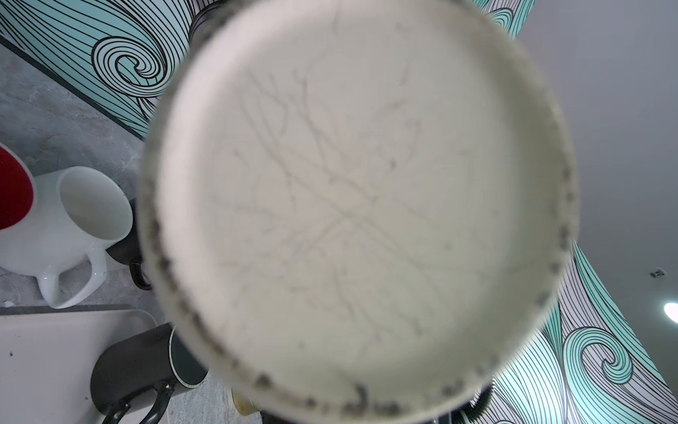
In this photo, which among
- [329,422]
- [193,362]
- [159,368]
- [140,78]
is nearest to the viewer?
[329,422]

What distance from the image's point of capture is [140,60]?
42.8cm

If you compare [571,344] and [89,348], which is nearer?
[89,348]

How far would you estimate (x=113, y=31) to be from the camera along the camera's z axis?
381 millimetres

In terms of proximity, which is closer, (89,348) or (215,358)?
(215,358)

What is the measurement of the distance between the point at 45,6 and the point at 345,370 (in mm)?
558

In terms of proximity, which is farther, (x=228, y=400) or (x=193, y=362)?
(x=228, y=400)

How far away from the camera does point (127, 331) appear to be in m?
0.329

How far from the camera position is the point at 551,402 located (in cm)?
65.4

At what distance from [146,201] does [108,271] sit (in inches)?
14.87

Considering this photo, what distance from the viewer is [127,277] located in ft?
1.194

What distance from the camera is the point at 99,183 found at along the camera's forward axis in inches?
11.09

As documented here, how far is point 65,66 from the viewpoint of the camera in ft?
1.267

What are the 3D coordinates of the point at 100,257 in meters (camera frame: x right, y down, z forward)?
(-0.251, 0.045, 0.255)

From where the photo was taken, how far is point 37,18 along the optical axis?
33.5 cm

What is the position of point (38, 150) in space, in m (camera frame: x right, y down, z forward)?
(-0.378, -0.073, 0.306)

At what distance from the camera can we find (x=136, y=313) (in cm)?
34.4

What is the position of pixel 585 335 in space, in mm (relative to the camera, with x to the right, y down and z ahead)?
(651, 304, 687)

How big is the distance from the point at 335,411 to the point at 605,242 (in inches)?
39.20

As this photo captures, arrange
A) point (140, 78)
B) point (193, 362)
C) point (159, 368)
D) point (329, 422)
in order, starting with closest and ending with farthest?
point (329, 422) < point (159, 368) < point (193, 362) < point (140, 78)

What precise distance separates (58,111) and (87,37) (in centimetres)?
11.6

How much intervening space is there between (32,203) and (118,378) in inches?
7.50

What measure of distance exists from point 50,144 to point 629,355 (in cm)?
125.0
